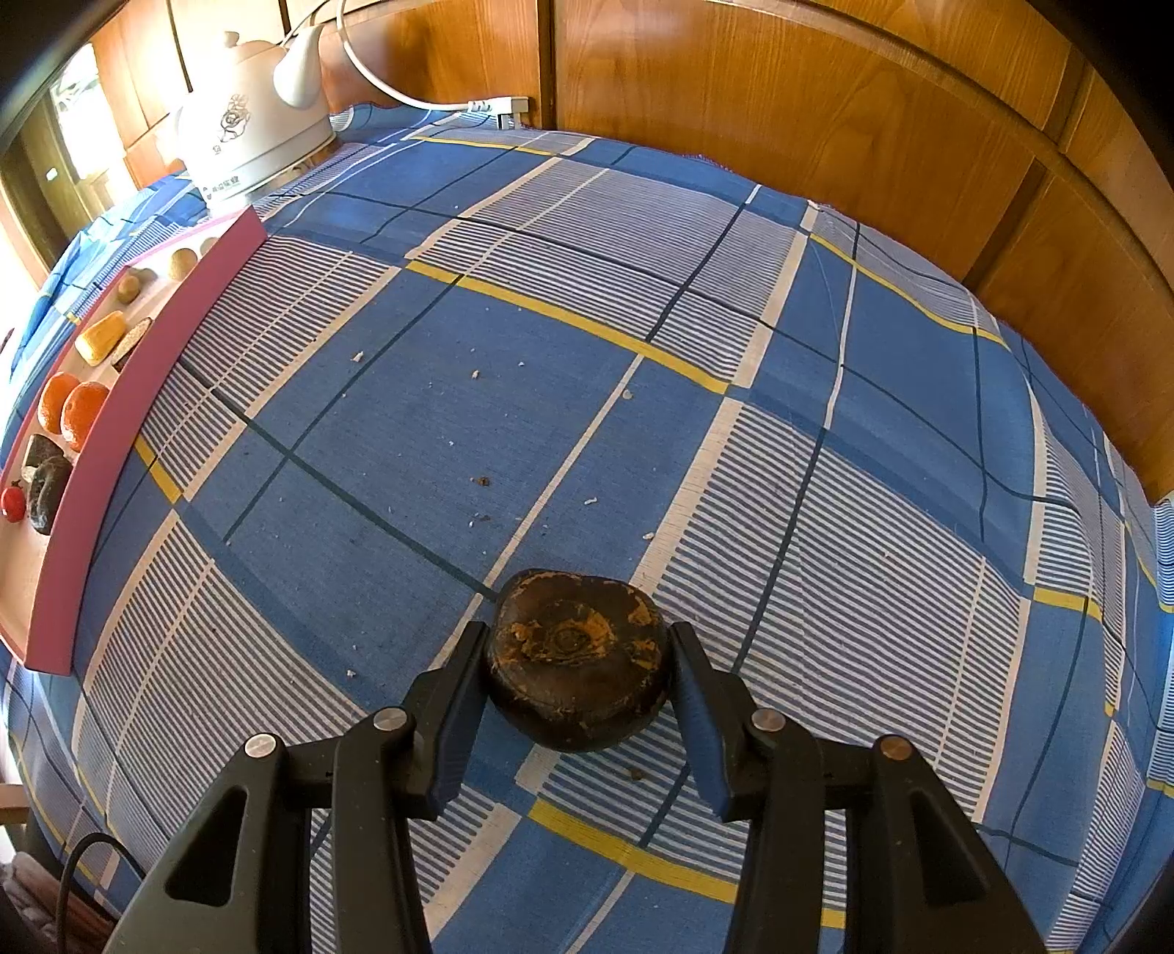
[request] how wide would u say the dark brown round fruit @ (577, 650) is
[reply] Roughly 4.5 centimeters
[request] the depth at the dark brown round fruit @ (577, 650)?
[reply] Roughly 10.2 centimeters
